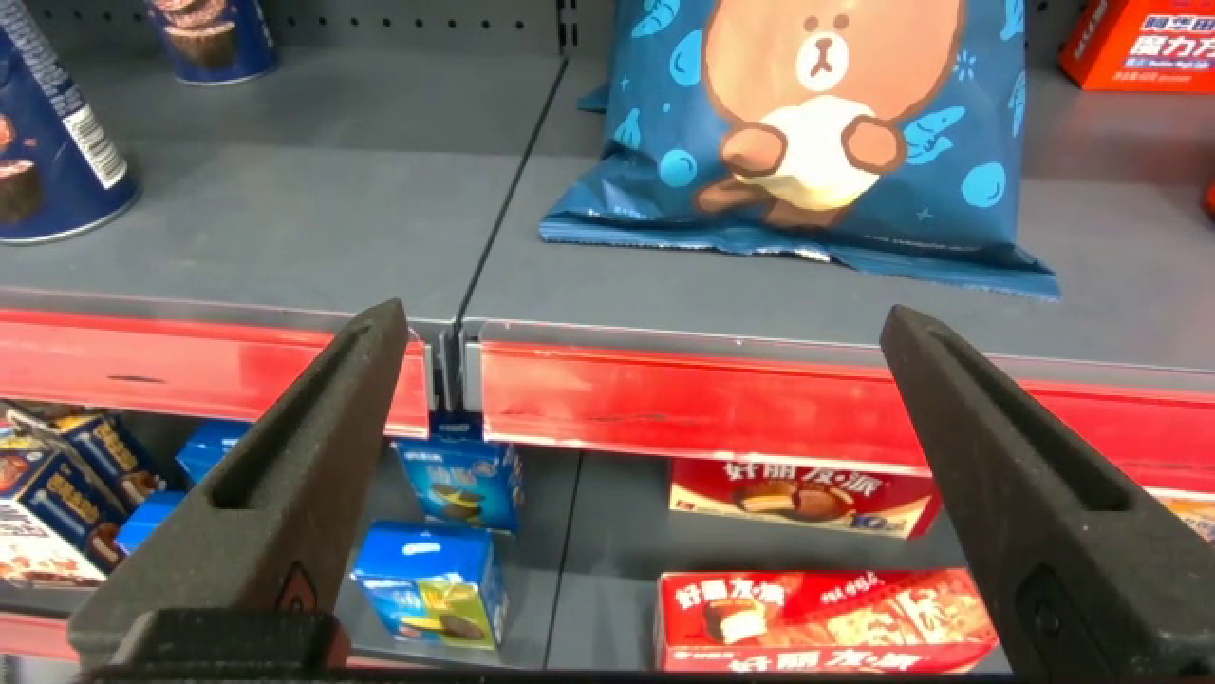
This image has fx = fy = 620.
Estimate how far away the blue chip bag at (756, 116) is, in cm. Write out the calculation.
Real span ≈ 17.2 cm
Opposite edges: (607, 100), (1020, 147)
Span in pixels = √((1020 - 607)² + (147 - 100)²) = 416 px
Distance = focal length · real span / span in pixels = 620 · 17.2 / 416 = 25.6 cm
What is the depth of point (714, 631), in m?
0.473
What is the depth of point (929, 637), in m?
0.465
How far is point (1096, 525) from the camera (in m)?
0.074
